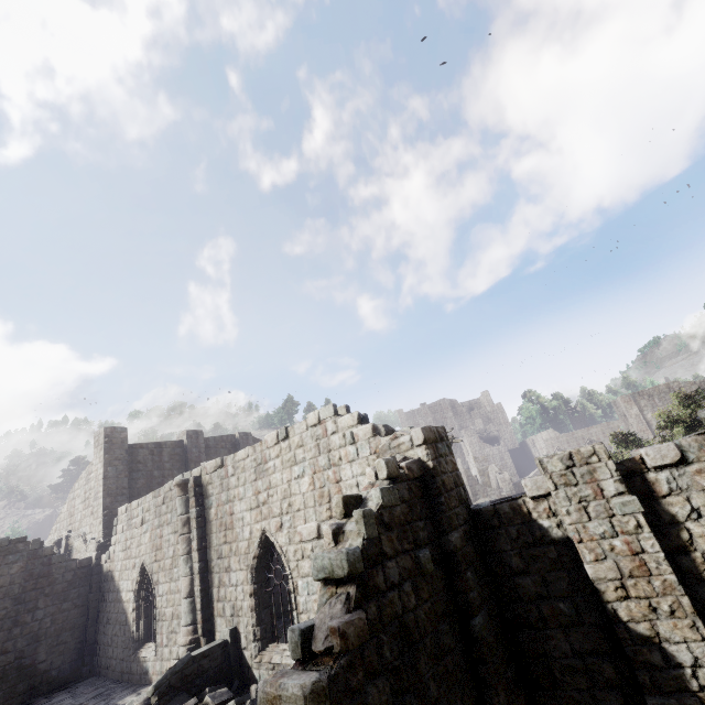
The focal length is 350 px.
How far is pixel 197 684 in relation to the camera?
31.7 feet

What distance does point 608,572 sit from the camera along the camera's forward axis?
21.5ft

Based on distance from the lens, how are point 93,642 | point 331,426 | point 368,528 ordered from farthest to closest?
point 93,642 > point 331,426 > point 368,528

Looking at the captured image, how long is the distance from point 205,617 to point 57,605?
10497 mm

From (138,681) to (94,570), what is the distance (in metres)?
6.28

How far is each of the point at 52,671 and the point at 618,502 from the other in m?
23.2

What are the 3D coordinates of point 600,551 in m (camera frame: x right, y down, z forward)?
(4.72, 3.78, 6.70)

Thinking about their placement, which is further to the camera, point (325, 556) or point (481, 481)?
point (481, 481)

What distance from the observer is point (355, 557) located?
17.6ft

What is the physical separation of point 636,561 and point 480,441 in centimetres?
5764

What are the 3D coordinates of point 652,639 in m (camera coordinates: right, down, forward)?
(5.20, 4.97, 6.11)

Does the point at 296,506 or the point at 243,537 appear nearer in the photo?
the point at 296,506

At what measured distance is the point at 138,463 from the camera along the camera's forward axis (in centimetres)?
2177

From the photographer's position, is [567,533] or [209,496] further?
[209,496]

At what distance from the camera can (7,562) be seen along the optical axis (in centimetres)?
1588

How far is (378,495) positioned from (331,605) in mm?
1932

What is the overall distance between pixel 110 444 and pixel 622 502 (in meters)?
24.0

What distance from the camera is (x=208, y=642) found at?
11.5 metres

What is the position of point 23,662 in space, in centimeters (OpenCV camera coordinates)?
(-1404, 1324, 1505)

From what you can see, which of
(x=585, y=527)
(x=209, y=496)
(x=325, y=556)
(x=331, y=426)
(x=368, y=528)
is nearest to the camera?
(x=325, y=556)

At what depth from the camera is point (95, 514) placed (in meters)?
19.5

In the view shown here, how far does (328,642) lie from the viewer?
4.71 metres

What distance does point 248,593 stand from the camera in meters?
10.9
